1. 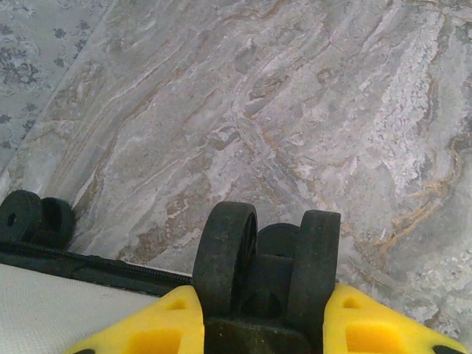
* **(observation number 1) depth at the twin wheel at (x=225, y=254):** 0.092 m
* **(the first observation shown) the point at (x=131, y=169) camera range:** 0.343 m
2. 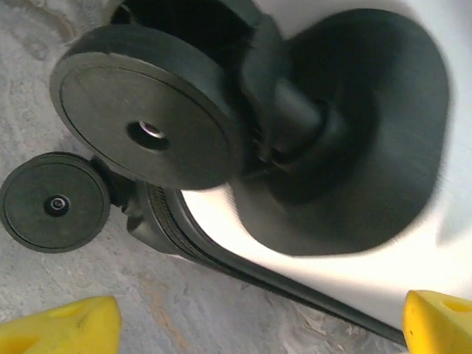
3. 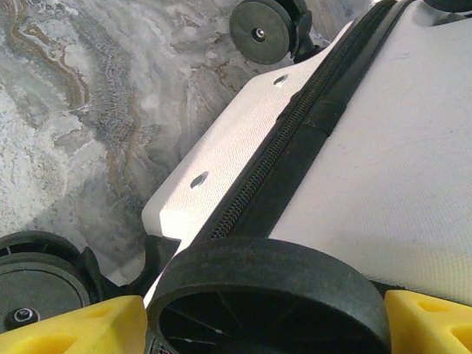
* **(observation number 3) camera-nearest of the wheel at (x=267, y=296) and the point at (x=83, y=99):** the wheel at (x=267, y=296)
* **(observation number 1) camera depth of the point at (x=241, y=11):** 0.343 m
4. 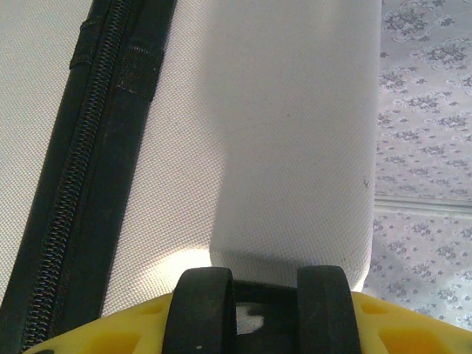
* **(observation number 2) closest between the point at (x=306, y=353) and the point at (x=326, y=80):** the point at (x=326, y=80)
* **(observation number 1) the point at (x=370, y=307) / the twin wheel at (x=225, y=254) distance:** 0.038 m
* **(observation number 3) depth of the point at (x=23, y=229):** 0.199 m
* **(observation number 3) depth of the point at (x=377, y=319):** 0.072 m
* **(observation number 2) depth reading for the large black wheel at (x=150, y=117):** 0.094 m
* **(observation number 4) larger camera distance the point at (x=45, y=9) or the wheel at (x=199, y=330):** the point at (x=45, y=9)
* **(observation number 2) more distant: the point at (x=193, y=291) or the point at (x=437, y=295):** the point at (x=193, y=291)
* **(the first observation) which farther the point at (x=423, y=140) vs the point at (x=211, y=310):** the point at (x=423, y=140)
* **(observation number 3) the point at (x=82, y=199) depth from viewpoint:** 0.220 m
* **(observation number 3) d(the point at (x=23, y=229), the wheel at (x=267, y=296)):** 0.182 m
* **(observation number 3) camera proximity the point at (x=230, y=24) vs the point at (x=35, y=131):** the point at (x=35, y=131)
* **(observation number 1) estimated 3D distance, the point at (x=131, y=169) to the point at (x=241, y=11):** 0.192 m
